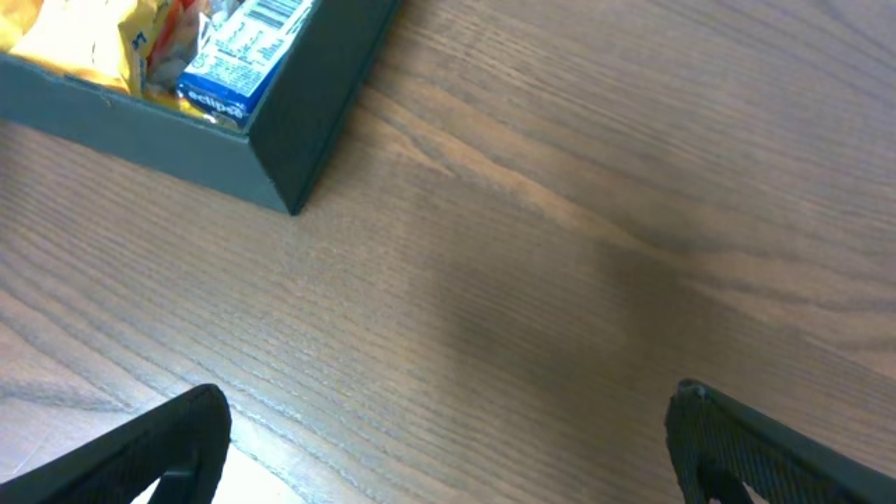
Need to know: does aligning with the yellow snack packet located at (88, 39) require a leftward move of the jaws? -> Yes
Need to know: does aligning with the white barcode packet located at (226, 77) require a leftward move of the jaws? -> Yes
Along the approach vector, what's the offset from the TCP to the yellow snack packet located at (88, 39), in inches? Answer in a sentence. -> Along the gripper's pointing direction, the yellow snack packet located at (88, 39) lies ahead of the fingertips by 5.3 inches.
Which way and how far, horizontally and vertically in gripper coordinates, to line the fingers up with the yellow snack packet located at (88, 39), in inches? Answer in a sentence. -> Move the gripper 5.9 inches to the left and 2.9 inches up.
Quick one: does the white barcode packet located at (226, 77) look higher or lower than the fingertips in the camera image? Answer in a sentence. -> The white barcode packet located at (226, 77) is higher in the camera image.
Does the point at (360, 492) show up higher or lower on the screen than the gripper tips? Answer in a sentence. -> In the camera image, the point at (360, 492) appears lower than the gripper tips.
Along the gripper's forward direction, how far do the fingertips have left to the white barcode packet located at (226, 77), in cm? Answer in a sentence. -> In the pointing direction, the distance still to close between the jaws and the white barcode packet located at (226, 77) is 13.6 centimeters.
